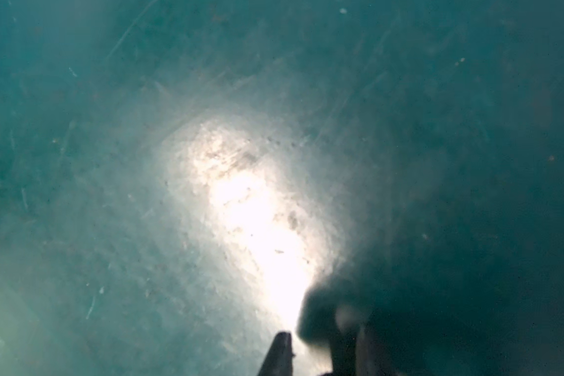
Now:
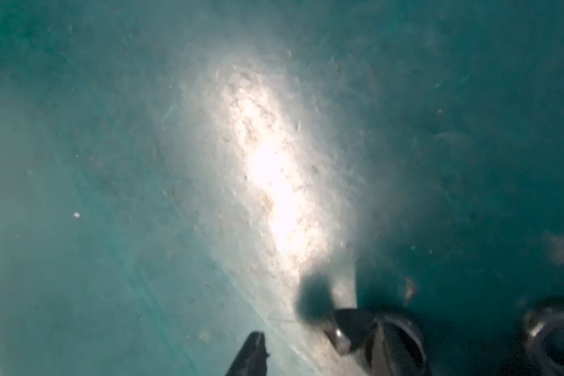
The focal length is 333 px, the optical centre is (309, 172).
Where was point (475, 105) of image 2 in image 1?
[343, 279]
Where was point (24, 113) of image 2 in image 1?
out of view
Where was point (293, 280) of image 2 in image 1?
out of view
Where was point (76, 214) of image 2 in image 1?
out of view
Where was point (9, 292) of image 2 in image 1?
out of view
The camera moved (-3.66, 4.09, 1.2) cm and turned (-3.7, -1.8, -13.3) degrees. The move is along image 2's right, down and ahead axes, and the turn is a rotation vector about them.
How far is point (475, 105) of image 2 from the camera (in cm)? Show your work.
Match in image 1: (343, 279)
Lens distortion: small, but non-square pixels can throw off triangulation
Depth by eye ≈ 8.7 cm
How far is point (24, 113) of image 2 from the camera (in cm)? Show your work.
Match in image 1: out of view, so can't triangulate
Depth by eye ≈ 14.7 cm
